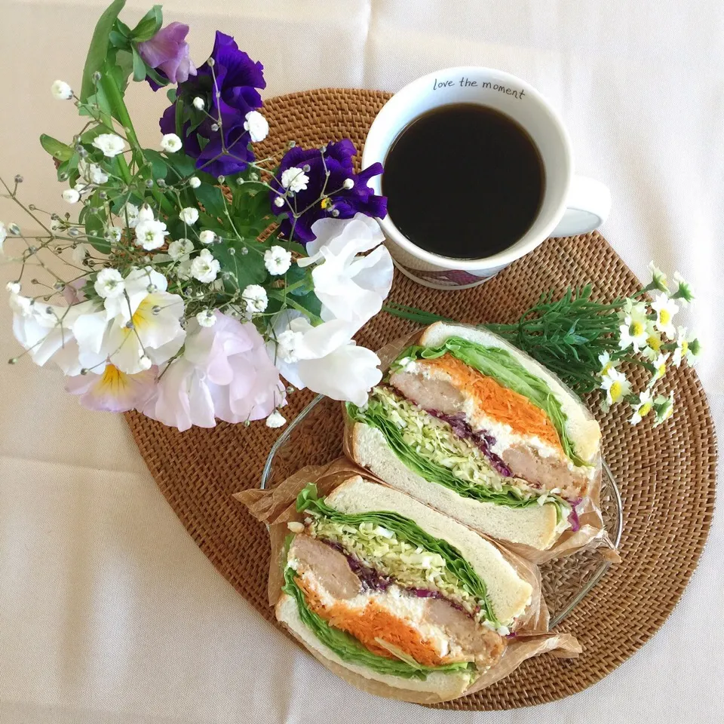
**Question:** how far between the woven rattan placemat seen at (629, 452) and the sandwich half seen at (480, 435)
Options: 0.14 m | 0.23 m | 0.08 m
**Answer:** 0.08 m

**Question:** The sandwich half seen at (480, 435): how wide?
Options: 0.11 m | 0.15 m | 0.08 m | 0.22 m
**Answer:** 0.11 m

**Question:** Is the white coffee cup seen at (552, 147) small enough across to fit a 0.07 m opening?
Options: No | Yes
**Answer:** No

**Question:** Camera-to-sandwich half seen at (480, 435) range?
Options: 0.23 m | 0.66 m | 0.46 m | 0.33 m
**Answer:** 0.46 m

**Question:** What is the length of the white bread slice seen at (449, 501) at its widest or tallest, whichever is longer?
Options: 0.06 m | 0.11 m
**Answer:** 0.11 m

**Question:** I'm curious how wide the woven rattan placemat seen at (629, 452) is.
Options: 0.29 m | 0.07 m | 0.59 m | 0.14 m
**Answer:** 0.29 m

**Question:** What's the camera's distance to the white coffee cup seen at (552, 147)?
Options: 0.42 m | 0.64 m
**Answer:** 0.42 m

**Question:** What's the camera depth reading for the woven rattan placemat seen at (629, 452)?
Options: 0.24 m | 0.70 m | 0.34 m | 0.49 m
**Answer:** 0.49 m

